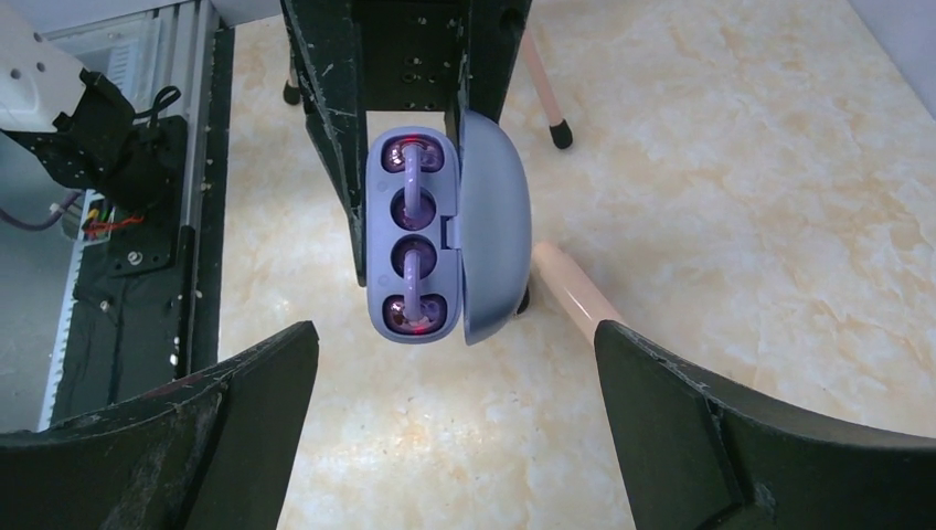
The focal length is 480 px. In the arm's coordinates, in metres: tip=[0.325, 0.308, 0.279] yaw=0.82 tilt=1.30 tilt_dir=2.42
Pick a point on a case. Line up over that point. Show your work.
Case: at (491, 221)
Going straight down, the gripper lands at: (455, 334)
Offset right in the picture ≈ 0.013 m
Offset up in the picture ≈ 0.019 m
Picture right, in the arm's axes = (cos(yaw), sin(yaw)) = (cos(0.82), sin(0.82)) = (0.682, 0.731)
Picture up, in the arm's axes = (-sin(yaw), cos(yaw)) = (-0.731, 0.682)
Move = offset right × picture right + offset up × picture up = 0.013 × (0.682, 0.731) + 0.019 × (-0.731, 0.682) = (-0.005, 0.022) m
Target = tip + move = (0.325, 0.308) + (-0.005, 0.022) = (0.320, 0.330) m
Distance to move = √((-0.005)² + 0.022²) = 0.023 m
Lined up to begin with (within 0.02 m)? 0.023 ≥ 0.02, so no
